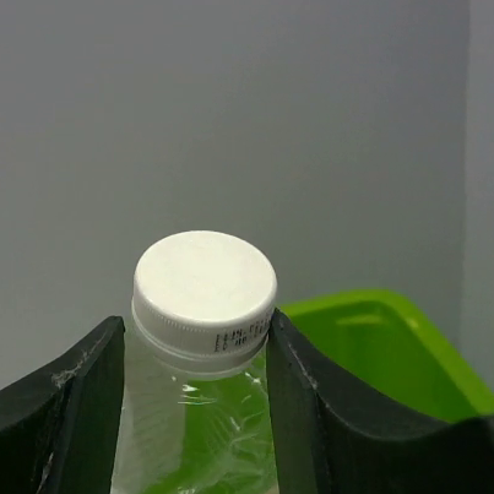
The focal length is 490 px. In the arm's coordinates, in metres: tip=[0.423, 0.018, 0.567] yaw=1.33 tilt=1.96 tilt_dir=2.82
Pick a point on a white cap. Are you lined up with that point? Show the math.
White cap: pixel (205, 287)
Spot straight below the gripper: (197, 326)
Gap right in the picture ≈ 0.006 m
Gap up in the picture ≈ -0.008 m (measured parallel to the ground, though from here the point appears above the landing spot)
Picture right, in the arm's axes = (cos(yaw), sin(yaw)) = (cos(1.33), sin(1.33)) = (0.238, 0.971)
Picture up, in the arm's axes = (-sin(yaw), cos(yaw)) = (-0.971, 0.238)
Move = gap right × picture right + gap up × picture up = 0.006 × (0.238, 0.971) + (-0.008) × (-0.971, 0.238) = (0.009, 0.004) m
New position = tip + move = (0.423, 0.018) + (0.009, 0.004) = (0.432, 0.022) m
Length of the move = √(0.009² + 0.004²) = 0.010 m
Lined up (within 0.02 m)? 0.010 < 0.02, so yes
